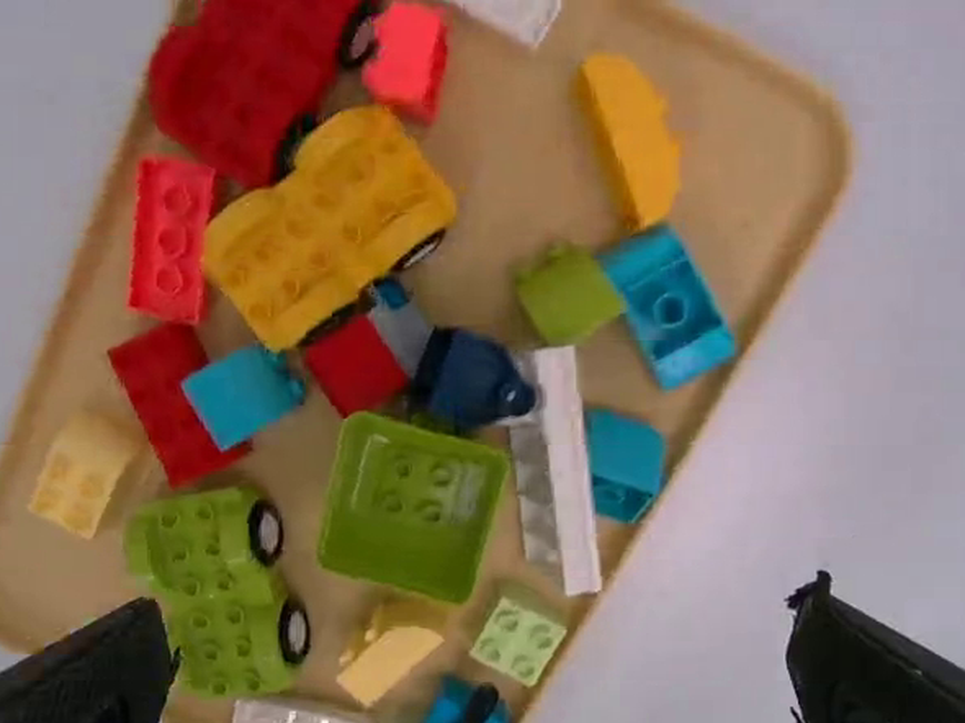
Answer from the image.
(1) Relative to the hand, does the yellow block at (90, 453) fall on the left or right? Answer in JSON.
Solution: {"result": "left"}
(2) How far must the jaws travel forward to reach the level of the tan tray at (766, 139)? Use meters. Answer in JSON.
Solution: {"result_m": 0.203}
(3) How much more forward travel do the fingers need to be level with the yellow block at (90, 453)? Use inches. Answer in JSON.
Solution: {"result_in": 6.5}
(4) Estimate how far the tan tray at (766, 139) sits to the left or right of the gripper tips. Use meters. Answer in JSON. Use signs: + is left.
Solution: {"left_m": -0.115}
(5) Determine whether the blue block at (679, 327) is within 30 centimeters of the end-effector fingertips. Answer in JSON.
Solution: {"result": true}
